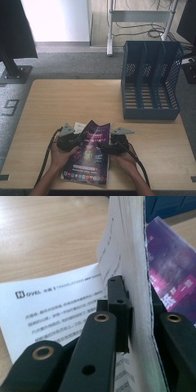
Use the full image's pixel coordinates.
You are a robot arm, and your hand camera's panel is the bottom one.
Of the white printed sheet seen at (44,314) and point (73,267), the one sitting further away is point (73,267).
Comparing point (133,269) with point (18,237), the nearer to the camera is point (133,269).
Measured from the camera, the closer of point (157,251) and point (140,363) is point (140,363).
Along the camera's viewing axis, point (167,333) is 64 mm out.
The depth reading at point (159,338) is 73 mm.
